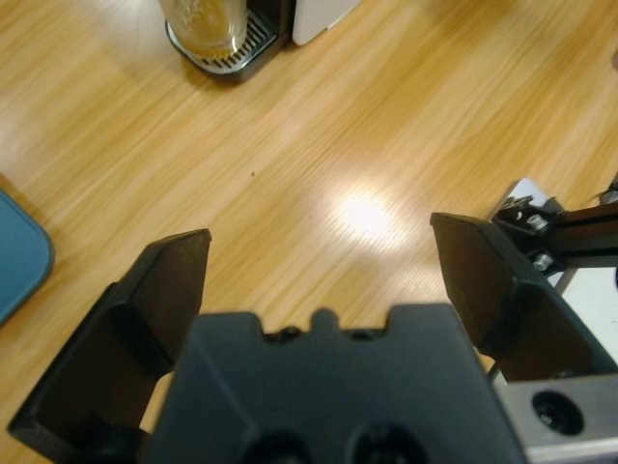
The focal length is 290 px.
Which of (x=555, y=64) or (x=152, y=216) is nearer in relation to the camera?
(x=152, y=216)

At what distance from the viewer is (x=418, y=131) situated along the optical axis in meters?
0.317

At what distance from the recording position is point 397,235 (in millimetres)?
304

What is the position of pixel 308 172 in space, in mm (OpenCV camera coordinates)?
(-7, -79, 291)

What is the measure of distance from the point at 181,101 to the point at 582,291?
0.489 m

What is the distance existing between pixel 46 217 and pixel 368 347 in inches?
12.38

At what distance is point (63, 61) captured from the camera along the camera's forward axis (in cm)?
25.4

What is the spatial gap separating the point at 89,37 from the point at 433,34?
14.11 inches

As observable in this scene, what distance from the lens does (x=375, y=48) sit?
1.030ft

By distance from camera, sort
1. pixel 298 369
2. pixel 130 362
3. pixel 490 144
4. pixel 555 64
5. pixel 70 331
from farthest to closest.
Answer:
pixel 555 64, pixel 490 144, pixel 70 331, pixel 130 362, pixel 298 369

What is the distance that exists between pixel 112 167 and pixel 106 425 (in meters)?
0.262

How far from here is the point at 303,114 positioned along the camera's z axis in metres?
0.294

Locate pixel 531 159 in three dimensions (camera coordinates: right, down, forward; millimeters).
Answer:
(259, -109, 342)

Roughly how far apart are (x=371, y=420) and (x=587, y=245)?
31.4 cm

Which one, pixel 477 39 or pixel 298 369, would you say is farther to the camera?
pixel 477 39

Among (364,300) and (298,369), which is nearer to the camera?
(298,369)

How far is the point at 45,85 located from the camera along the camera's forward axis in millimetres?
250

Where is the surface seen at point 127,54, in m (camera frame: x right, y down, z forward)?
(-0.177, -0.184, 0.265)

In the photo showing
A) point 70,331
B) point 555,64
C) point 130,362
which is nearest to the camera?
point 130,362

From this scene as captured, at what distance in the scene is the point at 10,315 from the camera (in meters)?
0.234

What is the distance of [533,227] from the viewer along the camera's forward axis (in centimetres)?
29.2

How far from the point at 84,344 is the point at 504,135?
41.8 centimetres

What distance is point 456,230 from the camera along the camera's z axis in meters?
0.103
